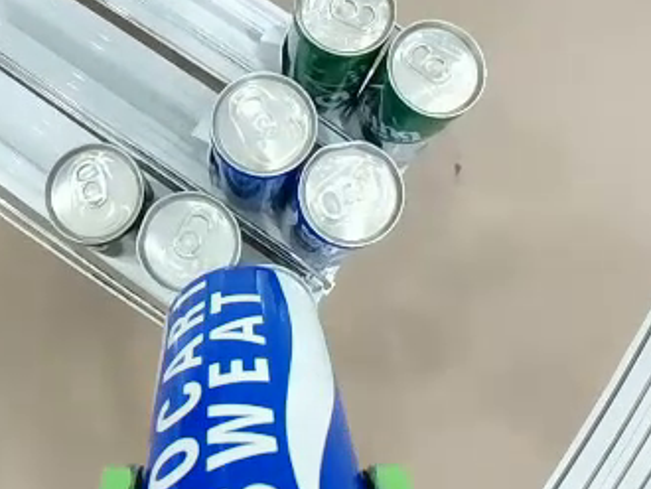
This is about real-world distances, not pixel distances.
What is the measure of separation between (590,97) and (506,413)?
0.25 metres

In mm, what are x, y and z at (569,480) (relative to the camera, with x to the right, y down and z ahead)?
(237, 222, 629)

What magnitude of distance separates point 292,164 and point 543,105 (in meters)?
0.26

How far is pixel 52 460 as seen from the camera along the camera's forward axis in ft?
1.46

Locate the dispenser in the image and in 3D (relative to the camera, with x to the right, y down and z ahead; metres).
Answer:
[0, 36], at (-0.228, -0.152, 0.455)

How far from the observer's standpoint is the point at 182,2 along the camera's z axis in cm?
47.4

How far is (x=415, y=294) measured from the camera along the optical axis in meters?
0.49

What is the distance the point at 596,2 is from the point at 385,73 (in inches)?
11.08

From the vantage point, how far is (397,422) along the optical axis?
47.8cm

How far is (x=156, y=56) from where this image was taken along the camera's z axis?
469 mm

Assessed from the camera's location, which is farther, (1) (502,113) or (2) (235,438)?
(1) (502,113)

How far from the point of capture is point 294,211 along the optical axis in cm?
36.2

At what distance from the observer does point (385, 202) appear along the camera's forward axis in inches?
13.49

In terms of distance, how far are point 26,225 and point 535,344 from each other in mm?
367

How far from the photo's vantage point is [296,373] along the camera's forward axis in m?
0.15

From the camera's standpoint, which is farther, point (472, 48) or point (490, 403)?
point (490, 403)

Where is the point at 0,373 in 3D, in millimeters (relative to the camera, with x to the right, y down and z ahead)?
(-221, 87, 444)

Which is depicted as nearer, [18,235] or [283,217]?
[283,217]

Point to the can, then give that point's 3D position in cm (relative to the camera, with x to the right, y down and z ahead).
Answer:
(253,474), at (-1.2, 4.1, 12.0)
